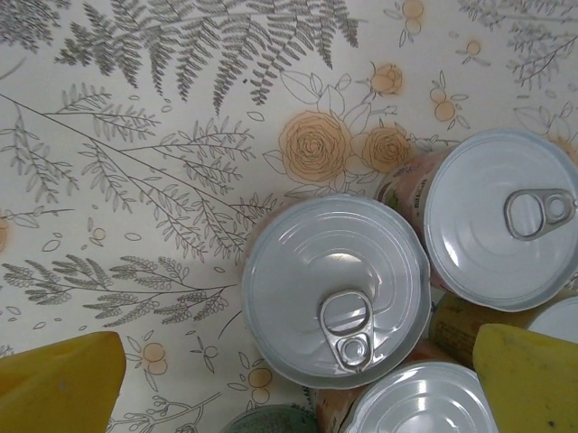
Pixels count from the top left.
The actual distance between the spot at (x=302, y=321) and the pink-labelled can near (x=502, y=230) is close to 9.1cm.
Looking at the spot at (x=445, y=100) and the pink-labelled can near (x=502, y=230), what sits nearer the lens is the pink-labelled can near (x=502, y=230).
Out of the spot at (x=302, y=321) and the spot at (x=99, y=205), closest to the camera is the spot at (x=302, y=321).
Comparing the spot at (x=107, y=380) and the spot at (x=110, y=58), the more distant object is the spot at (x=110, y=58).
The camera's distance to the spot at (x=438, y=309) comes out to 20.2cm.
The z-distance from the camera to the spot at (x=53, y=185) is 17.6cm.
In the real scene, the spot at (x=438, y=309) and the spot at (x=107, y=380) are separated by 17.4cm, point to point.
The spot at (x=110, y=58) and the spot at (x=53, y=185) are 7.1cm apart.
